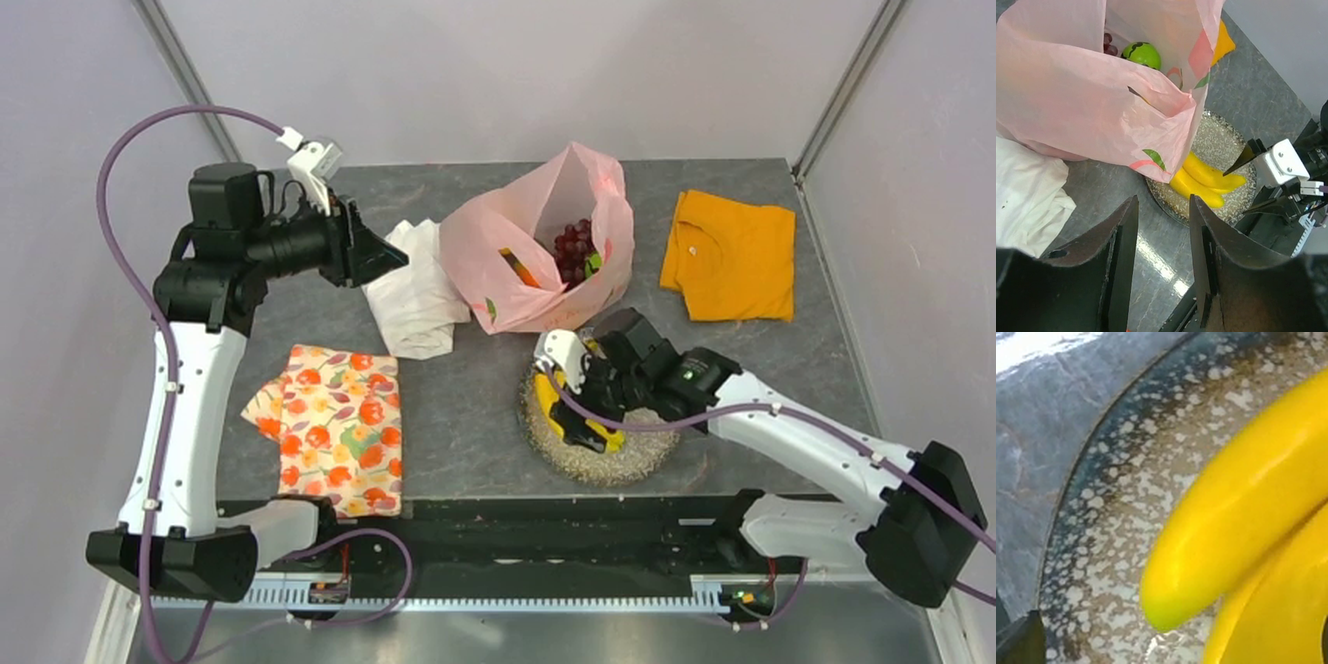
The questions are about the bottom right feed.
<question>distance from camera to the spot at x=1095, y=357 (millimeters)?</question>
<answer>Around 245 mm</answer>
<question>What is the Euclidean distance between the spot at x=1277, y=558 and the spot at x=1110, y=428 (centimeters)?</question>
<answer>Around 8.5 cm</answer>
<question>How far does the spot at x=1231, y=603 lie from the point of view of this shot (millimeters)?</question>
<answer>Around 190 mm</answer>
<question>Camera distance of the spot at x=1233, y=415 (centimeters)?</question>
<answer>Around 23.1 cm</answer>
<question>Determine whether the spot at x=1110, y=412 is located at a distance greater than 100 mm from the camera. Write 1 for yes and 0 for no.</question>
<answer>1</answer>
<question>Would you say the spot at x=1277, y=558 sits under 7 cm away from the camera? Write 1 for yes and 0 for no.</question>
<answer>0</answer>
